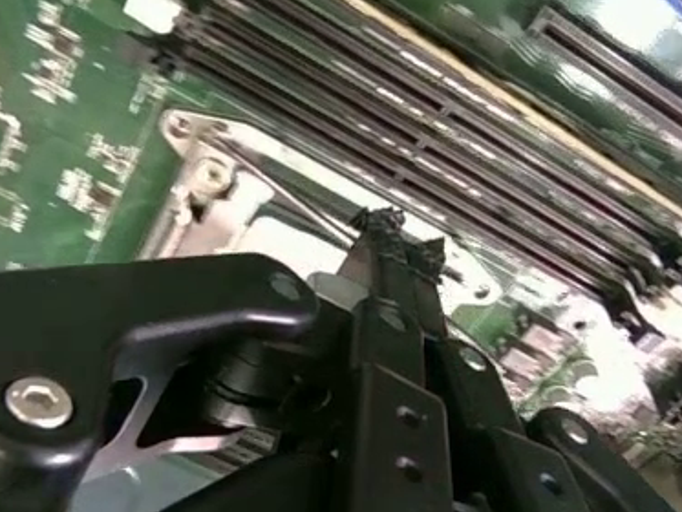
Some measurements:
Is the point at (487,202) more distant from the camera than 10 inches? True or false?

False

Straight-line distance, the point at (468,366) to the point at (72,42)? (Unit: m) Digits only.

0.124

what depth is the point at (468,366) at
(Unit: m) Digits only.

0.120

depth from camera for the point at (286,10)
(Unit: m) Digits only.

0.167

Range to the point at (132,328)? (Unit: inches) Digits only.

3.5

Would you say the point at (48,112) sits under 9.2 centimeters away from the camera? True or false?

False

